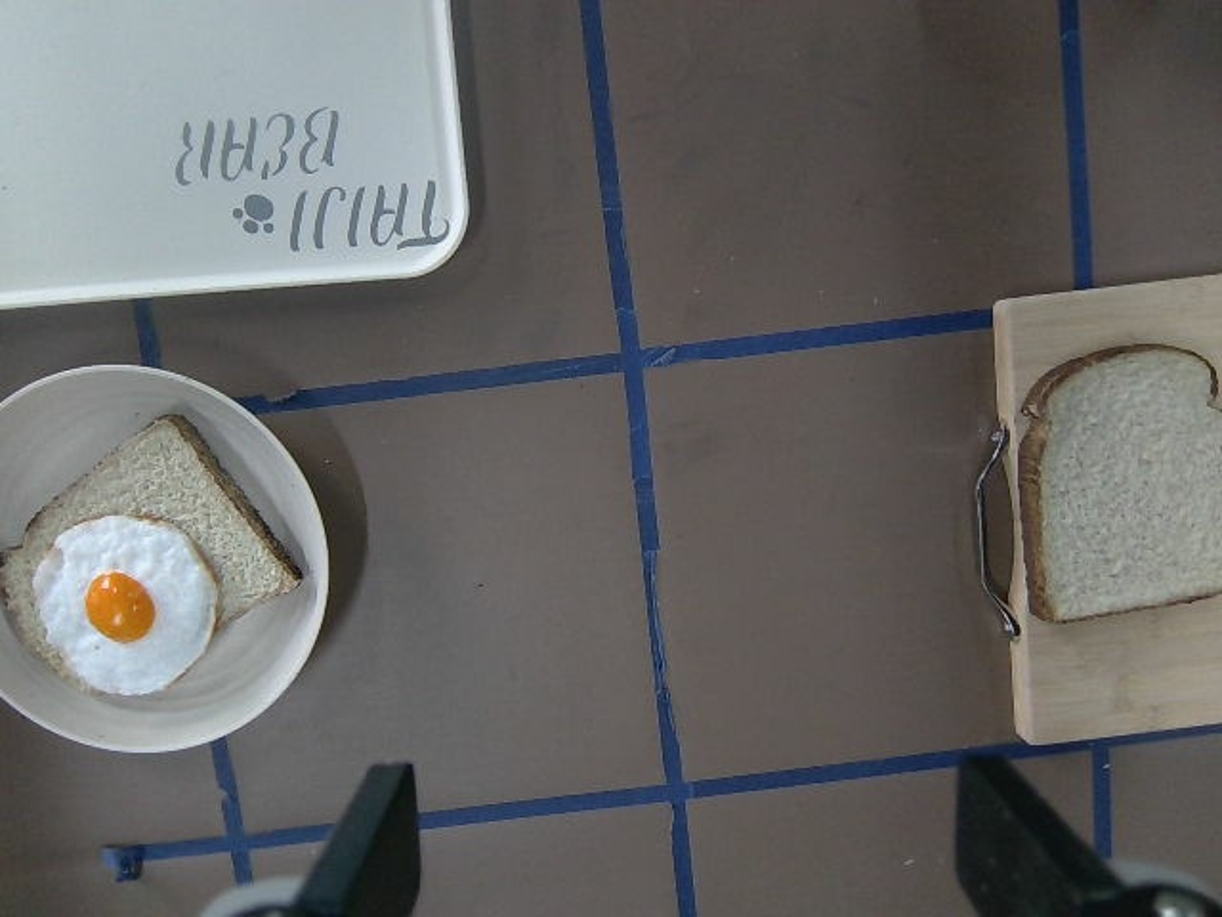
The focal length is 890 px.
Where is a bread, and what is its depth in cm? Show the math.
Pixel: (1121, 444)
Opposite edges: (1114, 348), (1128, 609)
Size in pixels = sqrt((1128 - 1114)^2 + (609 - 348)^2) = 261 px
Actual size: about 13.3 cm
Distance = focal length * actual size / size in pixels = 890 * 13.3 / 261 = 45.4 cm
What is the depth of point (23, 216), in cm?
43.9
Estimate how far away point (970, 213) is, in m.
0.450
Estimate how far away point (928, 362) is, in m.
0.460
